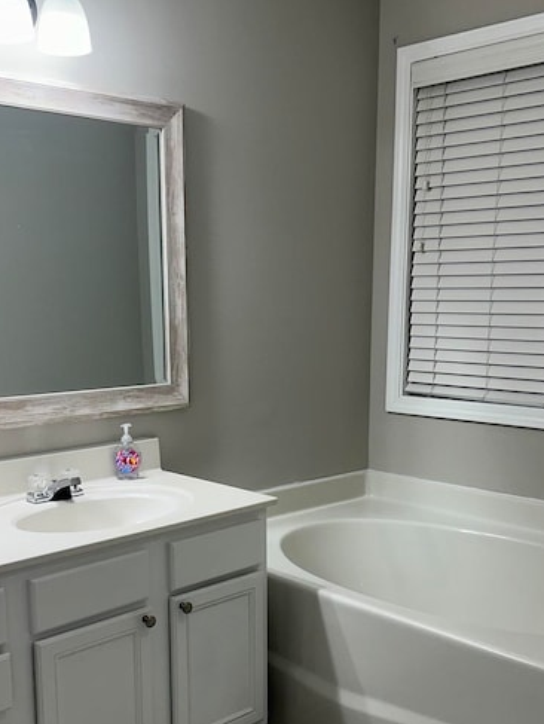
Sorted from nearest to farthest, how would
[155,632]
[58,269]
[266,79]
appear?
[155,632] < [58,269] < [266,79]

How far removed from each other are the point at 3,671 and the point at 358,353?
1.90 meters

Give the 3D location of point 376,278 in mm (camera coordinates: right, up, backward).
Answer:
(383, 299, -3359)

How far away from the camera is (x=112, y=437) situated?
8.58 ft

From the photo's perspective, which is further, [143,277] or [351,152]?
[351,152]

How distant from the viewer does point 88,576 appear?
1.96m

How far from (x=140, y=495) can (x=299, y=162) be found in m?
1.29

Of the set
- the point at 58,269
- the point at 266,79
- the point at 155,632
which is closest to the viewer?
the point at 155,632

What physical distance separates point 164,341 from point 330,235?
31.8 inches

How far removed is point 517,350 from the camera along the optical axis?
2972mm

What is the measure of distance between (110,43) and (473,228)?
4.27 ft

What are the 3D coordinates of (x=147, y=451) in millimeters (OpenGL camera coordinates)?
(-371, -267, -2664)

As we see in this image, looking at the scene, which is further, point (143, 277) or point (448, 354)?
point (448, 354)

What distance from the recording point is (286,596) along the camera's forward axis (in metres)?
2.49

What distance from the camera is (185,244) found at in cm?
275

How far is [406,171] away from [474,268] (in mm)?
445

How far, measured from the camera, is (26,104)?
2376 millimetres

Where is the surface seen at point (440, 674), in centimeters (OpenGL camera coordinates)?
(41, -75, -211)

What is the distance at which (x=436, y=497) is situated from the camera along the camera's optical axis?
3.19 m

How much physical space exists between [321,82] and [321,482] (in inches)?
53.5

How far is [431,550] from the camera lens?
305 cm

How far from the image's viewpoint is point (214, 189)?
284 centimetres
